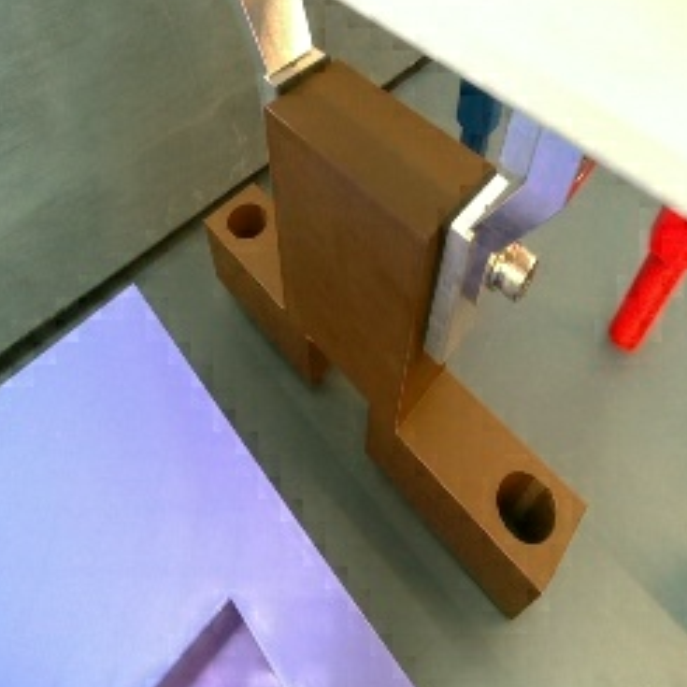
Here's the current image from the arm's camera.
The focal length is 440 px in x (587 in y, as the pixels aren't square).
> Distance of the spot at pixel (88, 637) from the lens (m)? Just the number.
0.111
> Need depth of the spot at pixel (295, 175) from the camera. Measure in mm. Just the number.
147
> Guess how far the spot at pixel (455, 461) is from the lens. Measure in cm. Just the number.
17.6
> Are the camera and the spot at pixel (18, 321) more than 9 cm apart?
yes
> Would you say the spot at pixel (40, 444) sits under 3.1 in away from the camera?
no
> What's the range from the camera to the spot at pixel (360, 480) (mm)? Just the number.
187
